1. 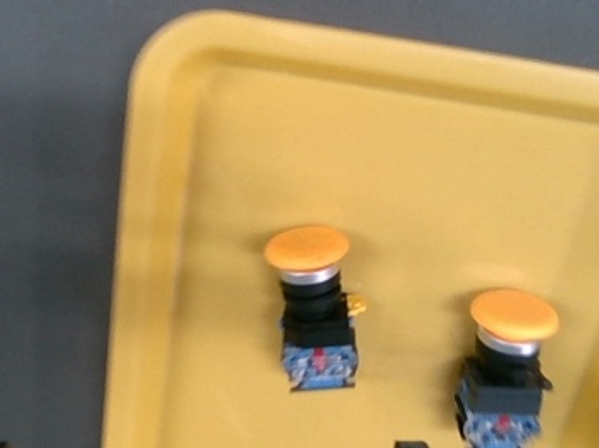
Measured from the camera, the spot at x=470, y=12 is 294 mm away.
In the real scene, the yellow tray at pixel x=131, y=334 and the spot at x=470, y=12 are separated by 219 mm, point to point.
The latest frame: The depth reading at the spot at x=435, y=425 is 360 mm.
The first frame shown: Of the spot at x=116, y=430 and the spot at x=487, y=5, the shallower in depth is the spot at x=487, y=5.
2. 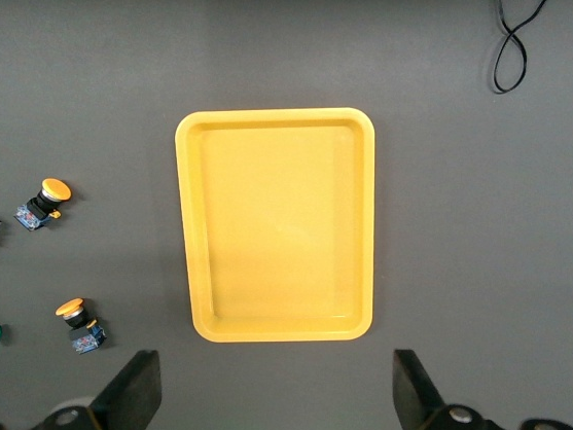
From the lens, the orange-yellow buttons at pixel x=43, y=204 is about 572 mm away.
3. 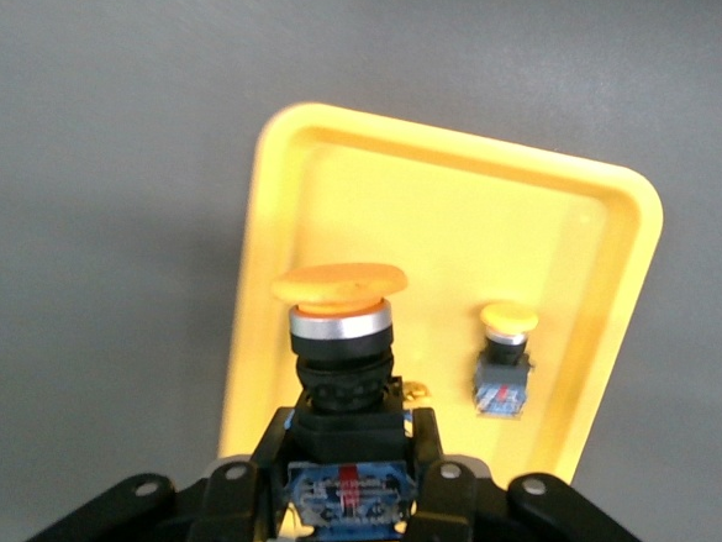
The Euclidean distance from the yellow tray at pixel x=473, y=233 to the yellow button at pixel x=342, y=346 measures 230 mm.
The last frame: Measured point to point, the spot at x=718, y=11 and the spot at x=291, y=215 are 305 mm apart.
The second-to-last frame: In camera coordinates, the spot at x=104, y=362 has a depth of 644 mm.
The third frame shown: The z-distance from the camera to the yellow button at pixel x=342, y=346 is 131 mm.
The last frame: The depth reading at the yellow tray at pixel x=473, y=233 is 339 mm.
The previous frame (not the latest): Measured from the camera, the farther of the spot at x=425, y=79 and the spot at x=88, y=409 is the spot at x=425, y=79.
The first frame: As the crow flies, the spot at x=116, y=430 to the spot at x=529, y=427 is 211 mm.
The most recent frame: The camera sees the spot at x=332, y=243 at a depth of 352 mm.
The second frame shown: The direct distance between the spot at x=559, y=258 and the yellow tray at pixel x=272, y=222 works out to 428 mm.
